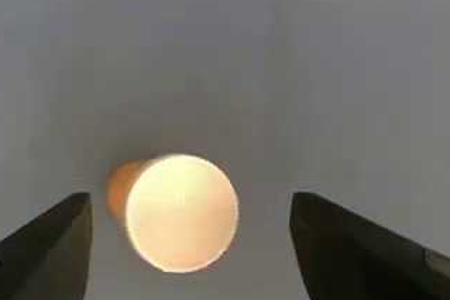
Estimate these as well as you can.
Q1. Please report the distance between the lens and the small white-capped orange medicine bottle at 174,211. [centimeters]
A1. 10 centimeters

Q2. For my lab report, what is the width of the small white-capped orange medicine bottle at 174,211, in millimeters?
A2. 26 millimeters

